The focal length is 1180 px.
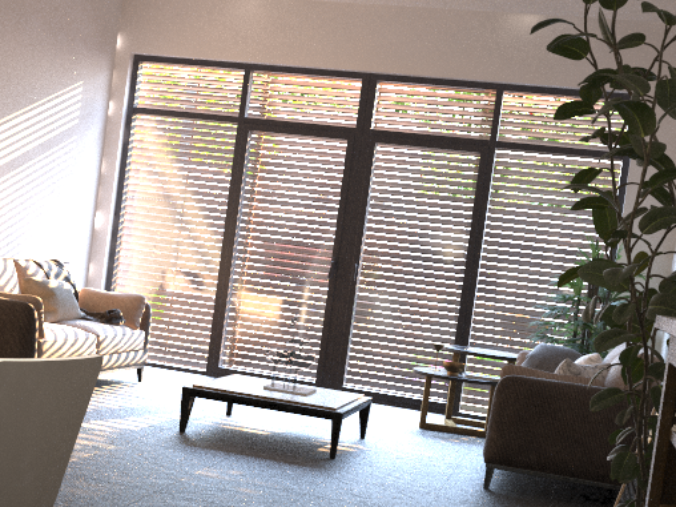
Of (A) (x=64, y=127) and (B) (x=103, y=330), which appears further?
(A) (x=64, y=127)

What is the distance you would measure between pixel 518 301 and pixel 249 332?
7.98 feet

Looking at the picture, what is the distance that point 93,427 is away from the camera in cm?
712

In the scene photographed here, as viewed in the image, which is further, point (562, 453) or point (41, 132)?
point (41, 132)

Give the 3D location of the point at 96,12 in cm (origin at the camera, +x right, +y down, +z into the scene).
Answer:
(-217, -216, 1051)

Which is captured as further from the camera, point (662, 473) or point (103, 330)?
point (103, 330)

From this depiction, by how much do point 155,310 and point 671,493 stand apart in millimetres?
7918

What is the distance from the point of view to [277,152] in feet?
35.7

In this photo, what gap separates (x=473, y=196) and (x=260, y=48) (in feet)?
7.66

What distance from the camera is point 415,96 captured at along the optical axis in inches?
420

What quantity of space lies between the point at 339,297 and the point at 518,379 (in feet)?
12.7

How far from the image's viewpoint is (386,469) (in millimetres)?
7157

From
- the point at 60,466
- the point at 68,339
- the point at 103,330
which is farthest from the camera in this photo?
the point at 103,330

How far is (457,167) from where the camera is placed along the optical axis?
416 inches

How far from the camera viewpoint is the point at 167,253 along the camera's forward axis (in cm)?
1106

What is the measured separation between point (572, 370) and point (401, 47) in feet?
14.1

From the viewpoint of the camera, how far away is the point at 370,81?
1067cm

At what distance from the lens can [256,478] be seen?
20.5ft

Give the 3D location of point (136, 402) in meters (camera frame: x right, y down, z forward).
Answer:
(-1.47, 1.09, 8.47)

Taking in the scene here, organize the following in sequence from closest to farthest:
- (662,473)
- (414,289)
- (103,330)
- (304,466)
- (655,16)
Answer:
(662,473) < (304,466) < (103,330) < (655,16) < (414,289)

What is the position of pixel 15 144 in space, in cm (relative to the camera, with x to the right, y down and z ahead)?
(-258, -88, 927)

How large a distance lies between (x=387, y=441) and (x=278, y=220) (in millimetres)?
3140

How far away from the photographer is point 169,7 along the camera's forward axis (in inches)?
431
